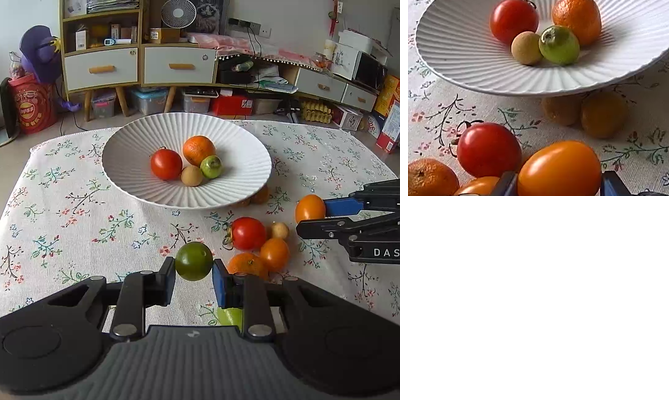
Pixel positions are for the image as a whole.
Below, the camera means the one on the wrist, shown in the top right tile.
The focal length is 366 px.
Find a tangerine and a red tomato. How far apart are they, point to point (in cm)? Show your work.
Tangerine: pixel (427, 184), depth ≈ 18.0 cm
Red tomato: pixel (490, 149), depth ≈ 19.5 cm
Difference across the image ≈ 3.6 cm
Depth difference = 19.5 − 18.0 = 1.5 cm
Total distance = √(difference across the image² + depth difference²) = √(3.6² + 1.5²) = 3.9 cm
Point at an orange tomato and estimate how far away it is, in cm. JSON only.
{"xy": [560, 177], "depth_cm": 13.5}
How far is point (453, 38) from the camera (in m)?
0.279
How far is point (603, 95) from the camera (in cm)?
22.7
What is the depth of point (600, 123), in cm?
22.2
